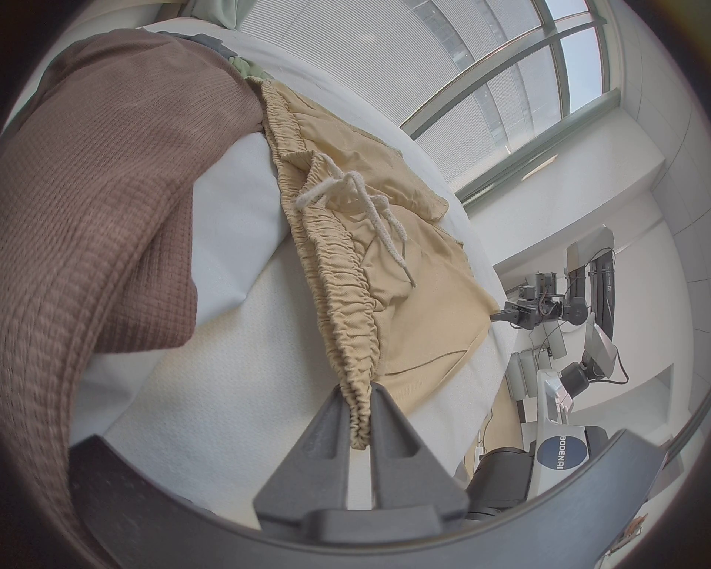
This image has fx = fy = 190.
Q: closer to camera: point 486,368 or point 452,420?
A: point 452,420
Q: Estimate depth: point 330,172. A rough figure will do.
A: 12 cm
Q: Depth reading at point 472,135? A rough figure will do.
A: 124 cm
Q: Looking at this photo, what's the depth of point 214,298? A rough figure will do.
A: 8 cm
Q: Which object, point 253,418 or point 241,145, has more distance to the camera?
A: point 241,145
